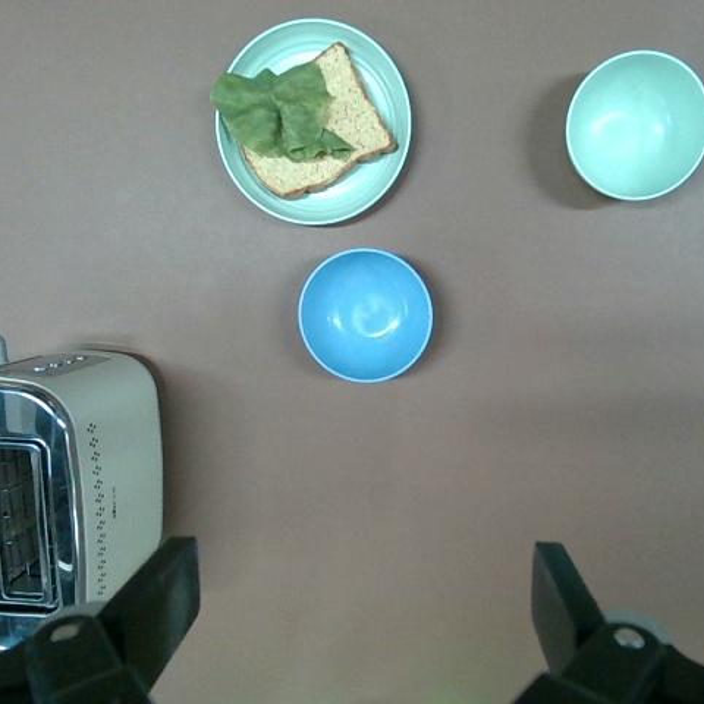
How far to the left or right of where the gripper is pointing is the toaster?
Left: 11.0 inches
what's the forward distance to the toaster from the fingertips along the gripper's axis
12.0 inches
